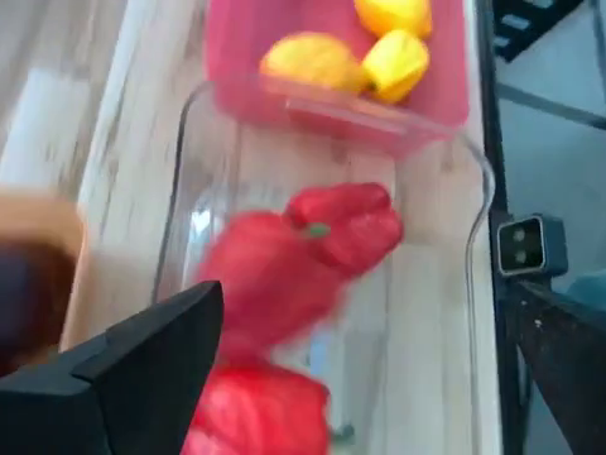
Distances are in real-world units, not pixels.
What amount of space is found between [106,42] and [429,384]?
337 millimetres

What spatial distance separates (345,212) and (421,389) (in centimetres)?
15.2

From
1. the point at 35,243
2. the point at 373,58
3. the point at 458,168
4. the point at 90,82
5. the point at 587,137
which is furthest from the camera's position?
the point at 587,137

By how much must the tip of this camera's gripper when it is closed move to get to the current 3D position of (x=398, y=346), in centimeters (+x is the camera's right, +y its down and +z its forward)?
(5.3, 6.8, 18.9)

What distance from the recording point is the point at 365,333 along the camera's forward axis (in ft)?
0.961

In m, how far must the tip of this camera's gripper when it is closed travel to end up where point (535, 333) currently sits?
0.040

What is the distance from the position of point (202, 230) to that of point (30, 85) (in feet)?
0.464

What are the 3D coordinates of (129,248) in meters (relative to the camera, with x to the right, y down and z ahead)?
(-0.108, 0.013, 0.264)

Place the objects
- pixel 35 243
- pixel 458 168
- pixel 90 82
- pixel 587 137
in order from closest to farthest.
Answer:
pixel 35 243
pixel 90 82
pixel 458 168
pixel 587 137

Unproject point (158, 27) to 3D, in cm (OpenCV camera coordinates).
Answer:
(-10.6, -14.7, 30.9)

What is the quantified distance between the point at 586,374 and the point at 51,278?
21.8 cm

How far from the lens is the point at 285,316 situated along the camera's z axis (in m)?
0.209

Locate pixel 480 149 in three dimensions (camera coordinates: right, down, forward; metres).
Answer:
(0.165, -0.072, 0.369)

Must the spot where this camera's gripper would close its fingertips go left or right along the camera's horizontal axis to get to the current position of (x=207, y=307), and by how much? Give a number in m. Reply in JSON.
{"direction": "left", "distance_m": 0.040}

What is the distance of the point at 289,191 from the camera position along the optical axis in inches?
12.00

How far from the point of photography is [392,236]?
0.813ft

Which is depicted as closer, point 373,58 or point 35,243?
point 35,243

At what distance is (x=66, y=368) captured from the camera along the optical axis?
64mm

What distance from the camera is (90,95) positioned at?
0.925ft

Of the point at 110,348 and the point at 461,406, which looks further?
the point at 461,406

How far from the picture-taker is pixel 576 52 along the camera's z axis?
172.6cm

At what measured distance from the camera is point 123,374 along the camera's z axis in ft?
0.215

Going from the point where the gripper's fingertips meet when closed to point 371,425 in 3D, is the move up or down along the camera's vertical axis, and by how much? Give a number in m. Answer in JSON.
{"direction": "down", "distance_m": 0.117}

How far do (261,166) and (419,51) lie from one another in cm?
15.6

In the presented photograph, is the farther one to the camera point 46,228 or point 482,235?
point 482,235

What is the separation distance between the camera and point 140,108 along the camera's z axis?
28.9 cm

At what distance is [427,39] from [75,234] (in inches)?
12.09
